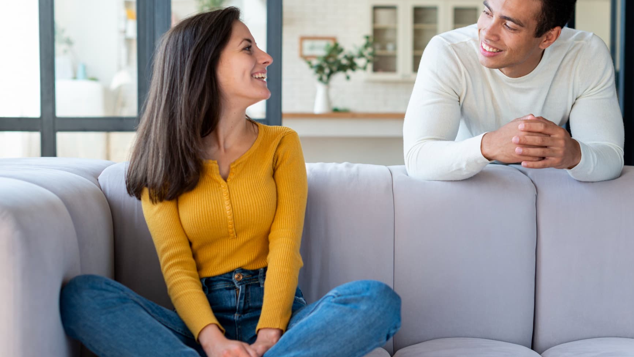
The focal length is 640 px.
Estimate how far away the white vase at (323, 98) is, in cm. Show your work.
Edges: (322, 82), (322, 113)
Real size: about 27.9 cm
Apparent size = 113 - 82 = 31 px
Depth = focal length * real size / apparent size = 640 * 27.9 / 31 = 576.0 cm
